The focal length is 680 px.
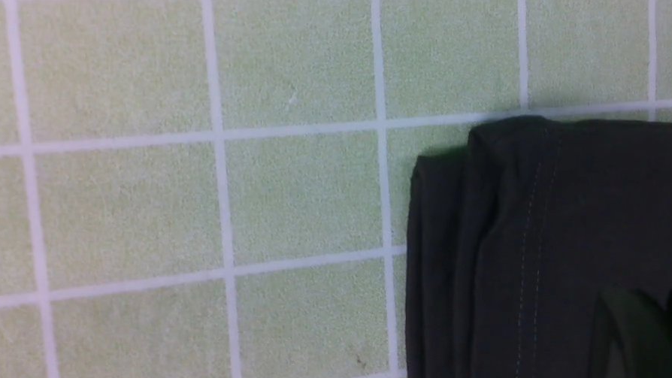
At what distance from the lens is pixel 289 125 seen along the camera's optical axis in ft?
0.65

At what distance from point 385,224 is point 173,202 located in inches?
2.44

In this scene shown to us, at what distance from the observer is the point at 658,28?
0.724 ft

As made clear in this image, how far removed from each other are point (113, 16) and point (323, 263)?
0.09 metres

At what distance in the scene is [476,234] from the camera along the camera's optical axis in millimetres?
210

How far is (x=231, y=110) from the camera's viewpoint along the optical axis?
19.3 centimetres

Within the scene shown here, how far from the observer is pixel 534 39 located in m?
0.21

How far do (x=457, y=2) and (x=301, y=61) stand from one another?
0.05m

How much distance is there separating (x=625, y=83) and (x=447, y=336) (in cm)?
10.3

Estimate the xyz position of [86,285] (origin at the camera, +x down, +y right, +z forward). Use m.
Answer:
(0.026, -0.067, 0.191)

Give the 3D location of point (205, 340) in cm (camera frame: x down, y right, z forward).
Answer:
(4.3, -3.7, 20.0)

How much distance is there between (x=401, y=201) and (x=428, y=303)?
0.03 metres

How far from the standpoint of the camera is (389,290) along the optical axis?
8.31 inches

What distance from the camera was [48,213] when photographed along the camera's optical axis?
186 millimetres

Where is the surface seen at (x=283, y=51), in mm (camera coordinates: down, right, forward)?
(-39, -15, 194)

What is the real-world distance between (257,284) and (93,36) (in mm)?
81

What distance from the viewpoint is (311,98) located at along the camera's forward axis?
198 mm

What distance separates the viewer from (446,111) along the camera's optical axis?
0.681ft
